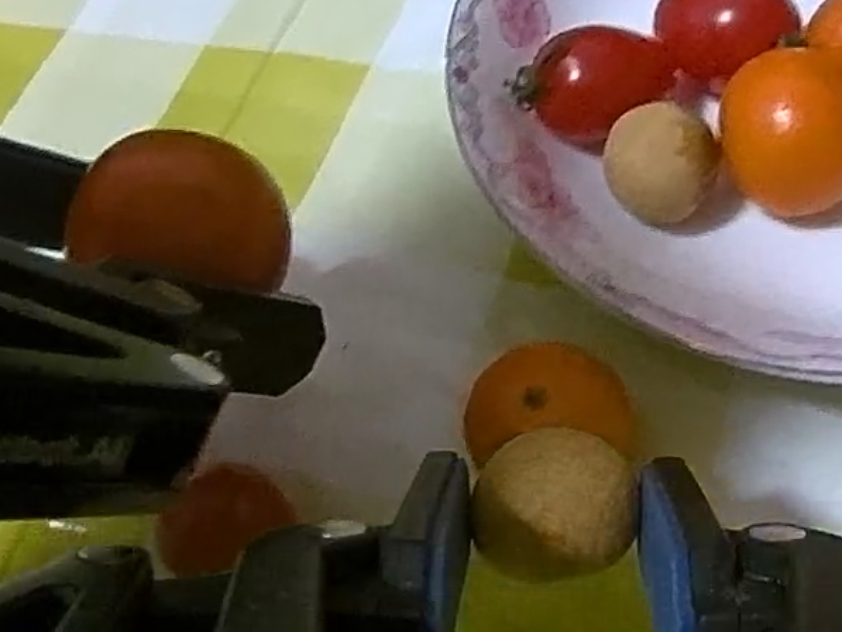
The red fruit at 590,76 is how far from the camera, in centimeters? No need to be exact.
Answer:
23
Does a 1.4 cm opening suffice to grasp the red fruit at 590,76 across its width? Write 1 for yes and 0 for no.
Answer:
0
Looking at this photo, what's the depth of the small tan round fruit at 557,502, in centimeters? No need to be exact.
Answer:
14
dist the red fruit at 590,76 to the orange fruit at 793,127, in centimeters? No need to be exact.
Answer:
5
